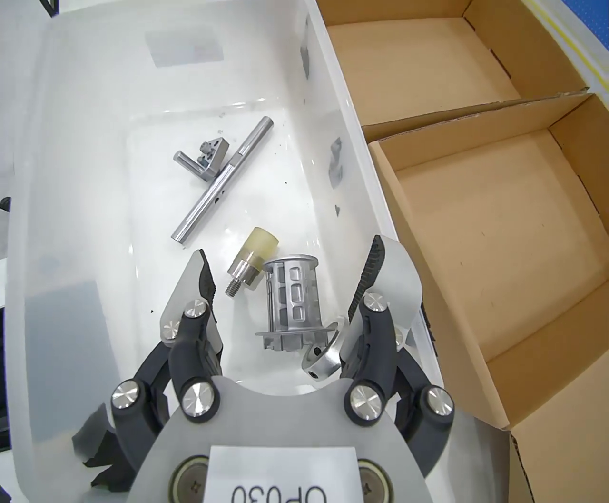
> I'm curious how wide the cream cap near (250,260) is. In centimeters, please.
2.3cm.
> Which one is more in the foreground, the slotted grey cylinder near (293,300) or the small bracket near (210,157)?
The slotted grey cylinder.
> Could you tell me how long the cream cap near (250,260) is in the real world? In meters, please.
0.063m.
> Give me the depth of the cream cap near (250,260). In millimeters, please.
186mm.
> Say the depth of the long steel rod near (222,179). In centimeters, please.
21.9cm.
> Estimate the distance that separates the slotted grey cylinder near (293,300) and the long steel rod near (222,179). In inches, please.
5.3in.
